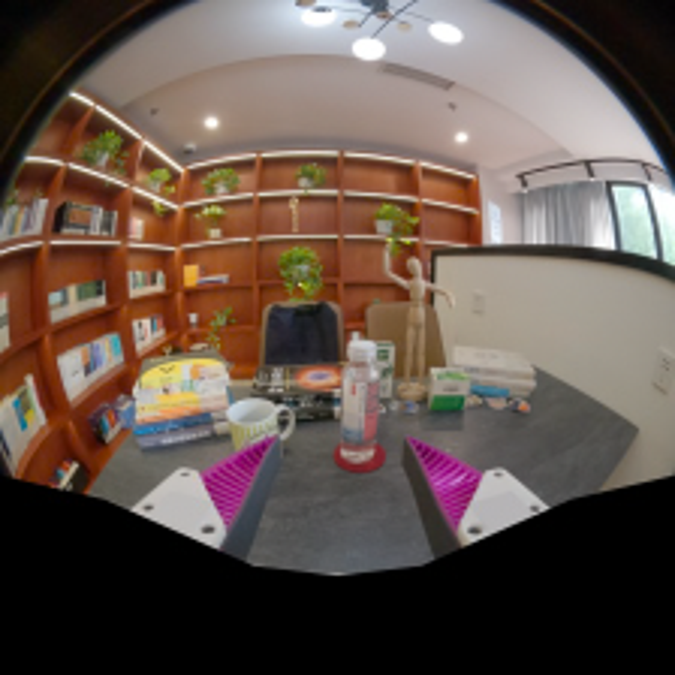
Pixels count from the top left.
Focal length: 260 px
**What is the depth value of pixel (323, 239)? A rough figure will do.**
2.4 m.

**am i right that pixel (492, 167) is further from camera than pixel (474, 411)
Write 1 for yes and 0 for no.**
1

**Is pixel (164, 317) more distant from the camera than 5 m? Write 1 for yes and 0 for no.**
0

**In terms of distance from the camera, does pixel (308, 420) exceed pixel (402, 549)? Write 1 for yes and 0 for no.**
1

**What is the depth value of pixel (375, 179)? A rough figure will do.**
2.3 m.

